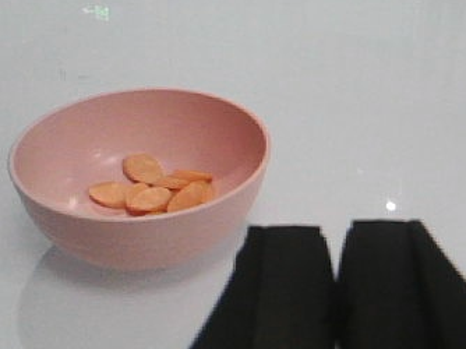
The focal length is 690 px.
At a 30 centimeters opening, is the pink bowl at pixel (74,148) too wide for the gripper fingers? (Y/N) N.
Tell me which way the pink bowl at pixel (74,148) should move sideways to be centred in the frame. Right.
